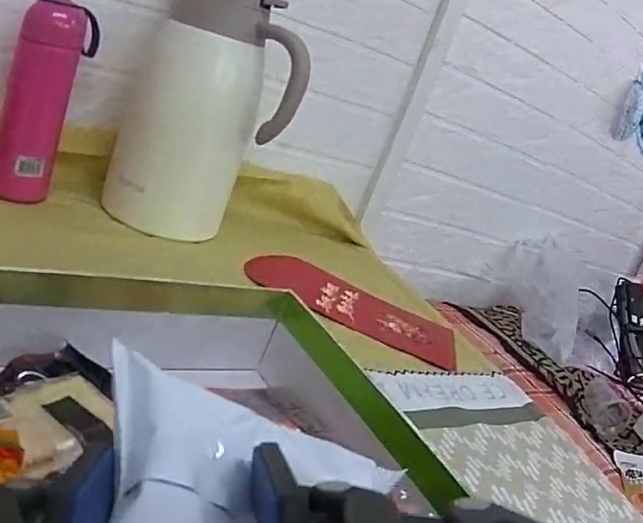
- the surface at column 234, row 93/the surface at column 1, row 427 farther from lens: the surface at column 234, row 93
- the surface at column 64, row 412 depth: 10.7 inches
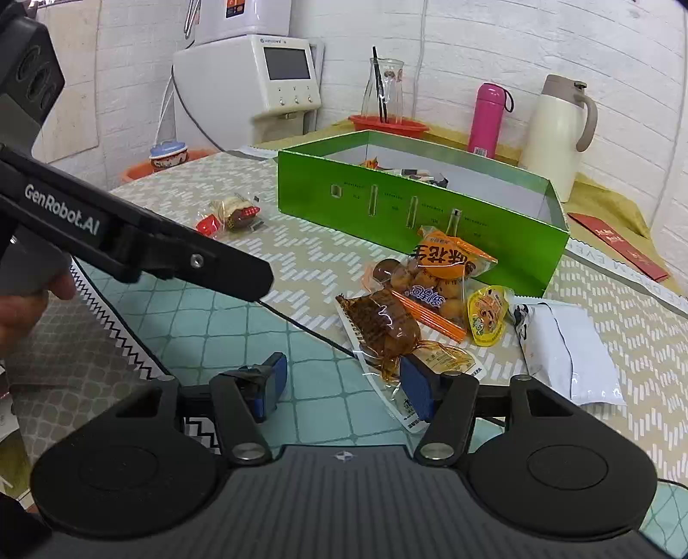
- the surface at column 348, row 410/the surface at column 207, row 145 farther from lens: the surface at column 207, row 145
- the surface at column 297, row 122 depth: 32.9 inches
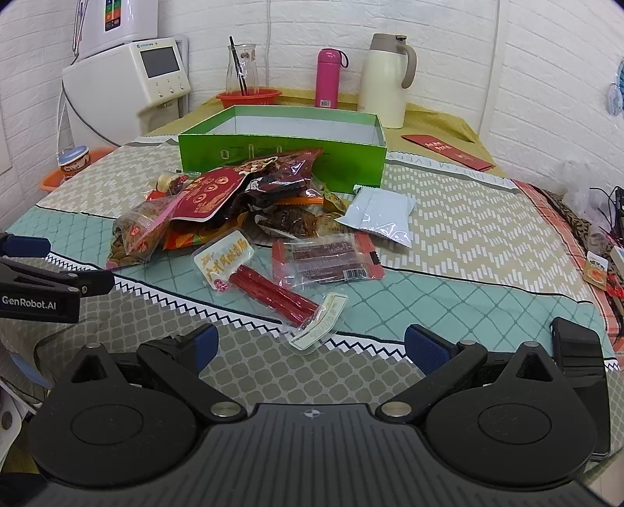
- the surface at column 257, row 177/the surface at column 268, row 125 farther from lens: the surface at column 268, row 125
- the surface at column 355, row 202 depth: 11.9 inches
